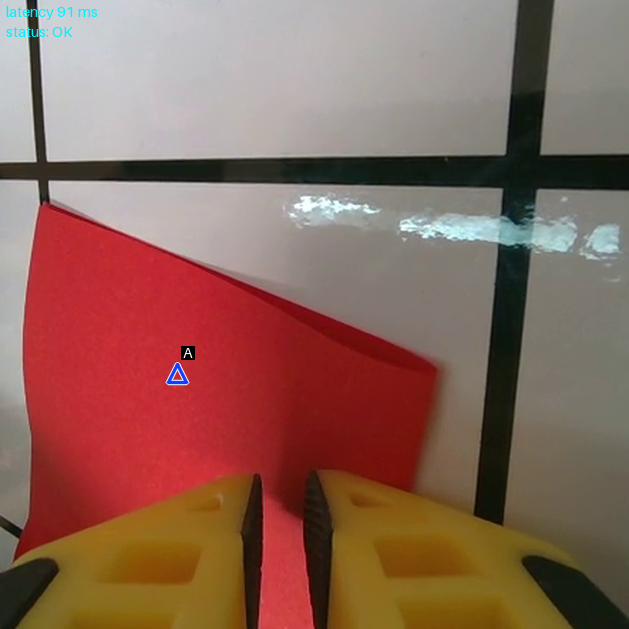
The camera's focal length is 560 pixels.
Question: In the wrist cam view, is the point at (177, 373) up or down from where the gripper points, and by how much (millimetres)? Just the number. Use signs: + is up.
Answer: +10

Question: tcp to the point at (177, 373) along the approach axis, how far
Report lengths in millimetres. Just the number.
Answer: 22

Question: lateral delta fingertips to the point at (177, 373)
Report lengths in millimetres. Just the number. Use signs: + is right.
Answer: -21

